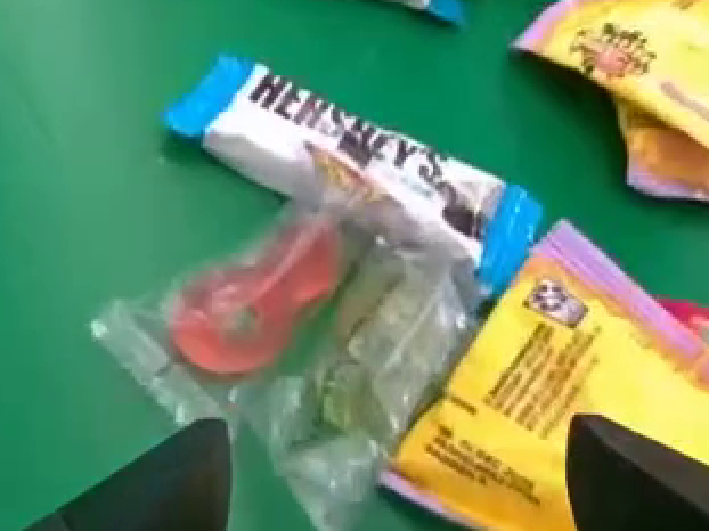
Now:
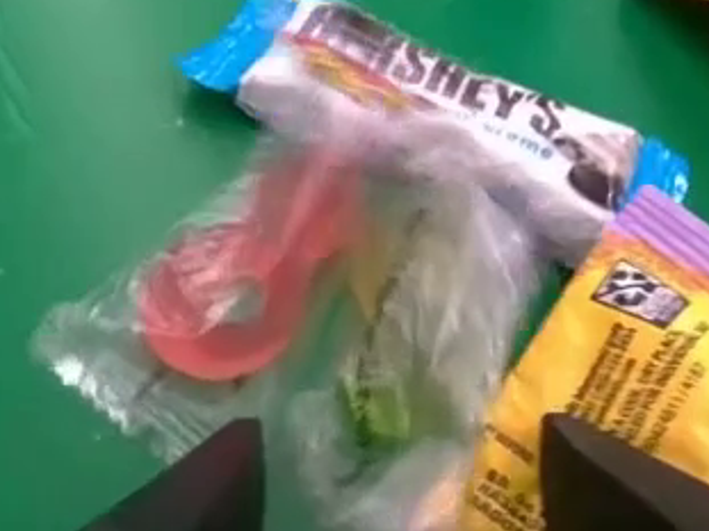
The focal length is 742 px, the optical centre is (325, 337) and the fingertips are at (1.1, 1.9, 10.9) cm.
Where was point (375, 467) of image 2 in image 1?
[320, 441]
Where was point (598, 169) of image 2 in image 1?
[466, 209]
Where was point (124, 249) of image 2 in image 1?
[137, 265]
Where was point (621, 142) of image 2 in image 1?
[486, 188]
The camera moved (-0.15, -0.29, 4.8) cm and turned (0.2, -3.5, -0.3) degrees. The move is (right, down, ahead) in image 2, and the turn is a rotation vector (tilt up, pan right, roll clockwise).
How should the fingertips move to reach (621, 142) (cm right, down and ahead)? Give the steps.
Match in image 1: (486, 188)
Lens distortion: small
Corrected for the turn = (486, 188) rotated by (-0.2, 3.5, 0.3) degrees = (535, 189)
Disparity in x = 535 - 621 = -86 px
Pixels from centre = 535 - 325 = 210 px
Depth = (focal length * move right - pixels from centre * move ahead) / disparity = (742 * (-0.15) - 210 * 4.8) / (-86) = (-111.3 - 1008) / (-86) = -1119.3 / (-86) = 13.0 cm
Right of the camera = (x - centre x) * depth / focal length = (621 - 325) * 13.0 / 742 = 5.2 cm
Down from the camera = (y - centre y) * depth / focal length = (142 - 337) * 13.0 / 742 = -3.4 cm
Offset = (right, down, depth) - fingertips = (5.2, -3.4, 13.0) - (1.1, 1.9, 10.9) = (4.1, -5.3, 2.1) cm
Would the fingertips close on that exact spot? no
